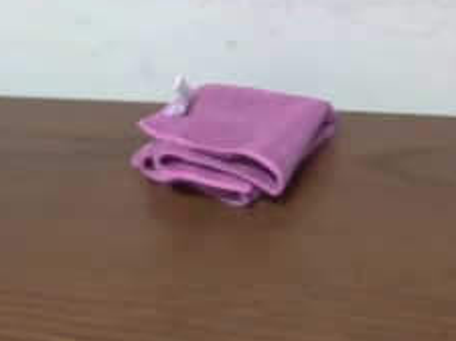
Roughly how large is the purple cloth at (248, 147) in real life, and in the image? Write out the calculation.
True span ~ 11.6 cm
Endpoints: (145, 130), (305, 157)
Apparent span = sqrt((305 - 145)**2 + (157 - 130)**2) = 162 px
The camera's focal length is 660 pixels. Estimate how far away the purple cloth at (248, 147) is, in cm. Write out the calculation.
Depth = focal length * true span / apparent span = 660 * 11.6 / 162 = 47.3 cm
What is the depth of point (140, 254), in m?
0.425
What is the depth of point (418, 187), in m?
0.491
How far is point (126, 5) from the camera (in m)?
0.626
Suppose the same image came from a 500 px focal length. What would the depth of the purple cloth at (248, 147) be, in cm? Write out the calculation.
Depth = focal length * true span / apparent span = 500 * 11.6 / 162 = 35.8 cm
